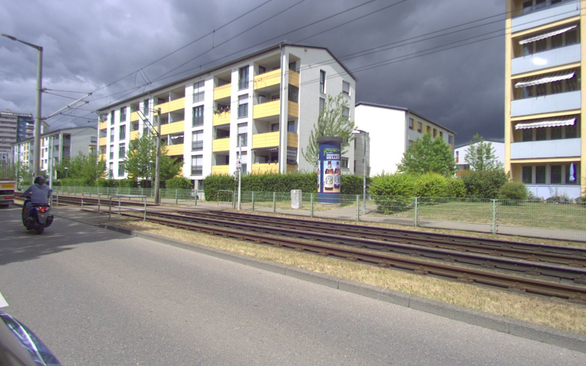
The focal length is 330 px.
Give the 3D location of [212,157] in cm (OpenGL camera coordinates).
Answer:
(-867, 267, -3543)

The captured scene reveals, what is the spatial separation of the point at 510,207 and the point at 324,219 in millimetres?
8698

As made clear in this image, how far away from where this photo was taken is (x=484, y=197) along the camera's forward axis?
20996mm

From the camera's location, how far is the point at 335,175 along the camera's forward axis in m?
19.3

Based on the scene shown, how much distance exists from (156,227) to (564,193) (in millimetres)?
21473

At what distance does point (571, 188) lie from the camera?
61.3ft

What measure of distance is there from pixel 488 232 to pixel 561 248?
239cm

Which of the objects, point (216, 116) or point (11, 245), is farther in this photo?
point (216, 116)

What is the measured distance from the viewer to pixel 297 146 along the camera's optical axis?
30.1 m

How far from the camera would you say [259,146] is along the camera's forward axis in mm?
30615

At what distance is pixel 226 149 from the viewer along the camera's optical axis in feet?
111

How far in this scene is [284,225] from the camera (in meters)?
12.6

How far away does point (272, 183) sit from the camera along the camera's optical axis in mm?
25006

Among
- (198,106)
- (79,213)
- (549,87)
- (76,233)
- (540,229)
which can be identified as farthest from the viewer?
(198,106)

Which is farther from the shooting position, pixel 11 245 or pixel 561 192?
pixel 561 192

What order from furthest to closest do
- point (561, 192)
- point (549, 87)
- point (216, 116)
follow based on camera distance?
point (216, 116)
point (549, 87)
point (561, 192)

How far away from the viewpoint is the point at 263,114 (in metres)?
30.3

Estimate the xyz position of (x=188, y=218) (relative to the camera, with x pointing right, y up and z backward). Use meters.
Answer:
(-4.58, -1.52, -14.45)

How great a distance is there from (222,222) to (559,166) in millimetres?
20460

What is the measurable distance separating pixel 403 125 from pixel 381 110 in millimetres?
3598

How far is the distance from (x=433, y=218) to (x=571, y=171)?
36.2 ft

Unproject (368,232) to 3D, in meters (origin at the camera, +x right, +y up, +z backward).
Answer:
(2.69, -1.71, -11.84)

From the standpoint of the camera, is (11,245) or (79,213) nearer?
(11,245)
